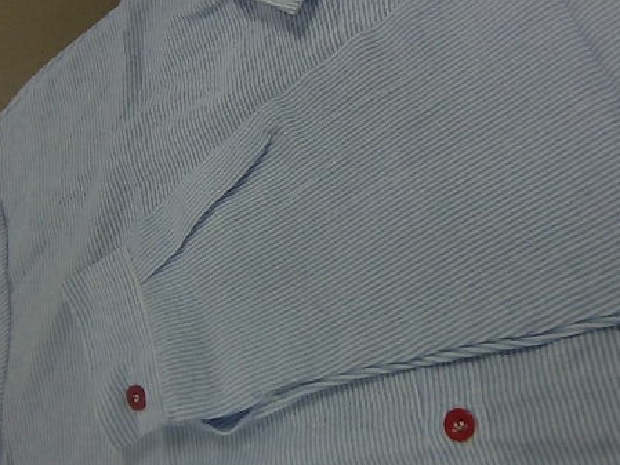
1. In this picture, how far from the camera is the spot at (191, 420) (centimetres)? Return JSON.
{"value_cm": 30.8}
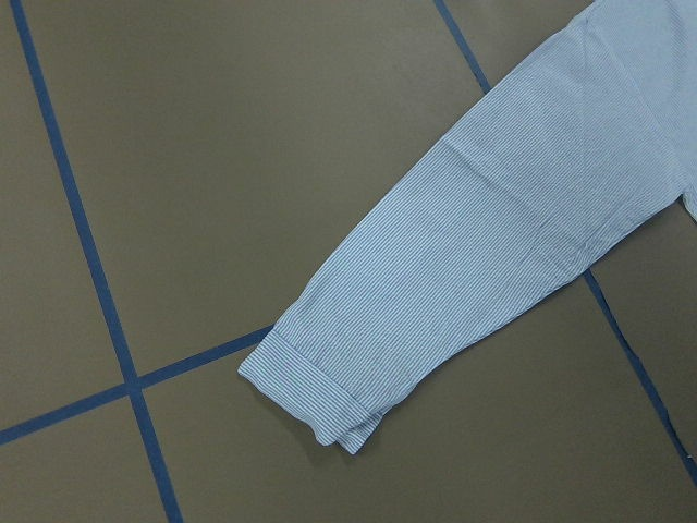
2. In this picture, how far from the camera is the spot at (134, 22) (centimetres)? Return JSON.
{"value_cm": 48.6}
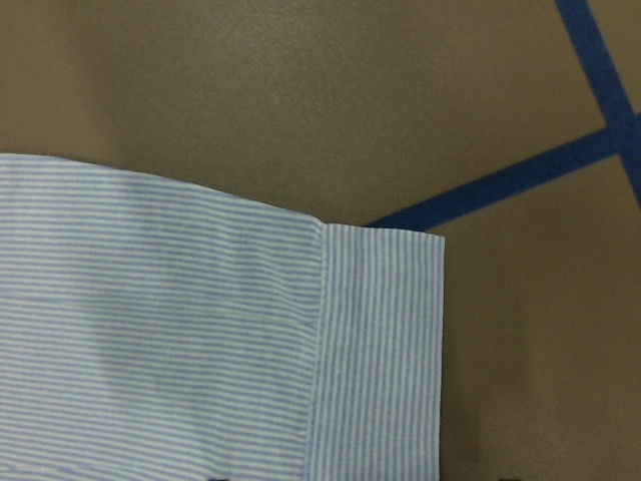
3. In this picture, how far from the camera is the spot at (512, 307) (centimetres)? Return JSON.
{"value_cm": 16.3}
